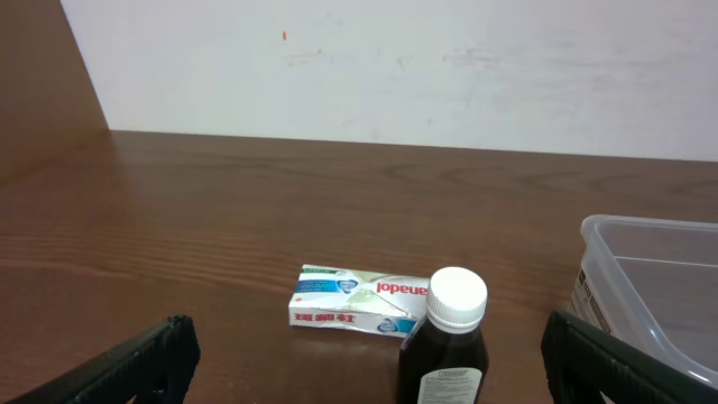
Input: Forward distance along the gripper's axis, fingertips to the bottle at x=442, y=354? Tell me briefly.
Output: Around 6.7 centimeters forward.
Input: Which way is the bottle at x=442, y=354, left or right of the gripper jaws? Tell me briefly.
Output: Right, no doubt.
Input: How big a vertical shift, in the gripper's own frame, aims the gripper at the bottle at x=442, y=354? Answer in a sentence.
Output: Go 8.4 centimeters down.
